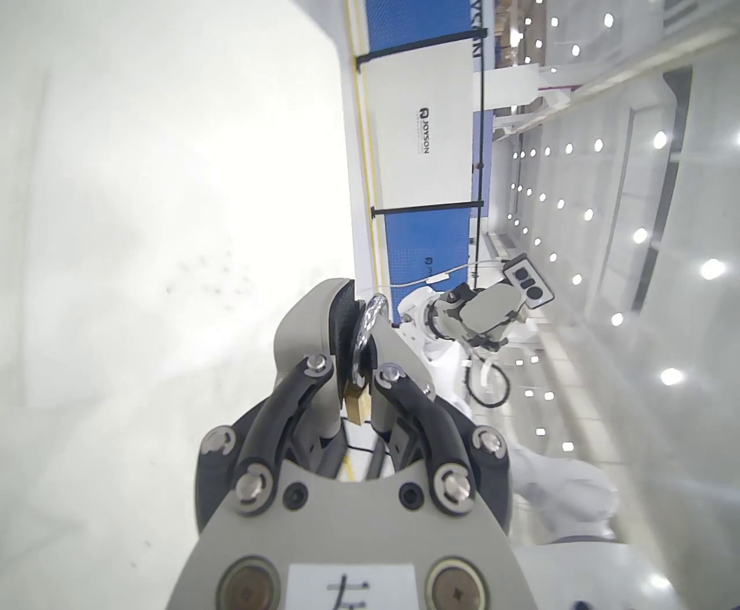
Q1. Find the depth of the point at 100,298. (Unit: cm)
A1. 17.6cm

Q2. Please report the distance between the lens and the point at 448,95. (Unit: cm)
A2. 236.6cm

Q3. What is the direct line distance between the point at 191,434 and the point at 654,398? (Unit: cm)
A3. 747.5cm

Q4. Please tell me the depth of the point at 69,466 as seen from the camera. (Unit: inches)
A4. 6.3in

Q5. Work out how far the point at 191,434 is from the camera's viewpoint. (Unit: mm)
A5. 256mm

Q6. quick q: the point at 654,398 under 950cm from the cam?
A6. yep

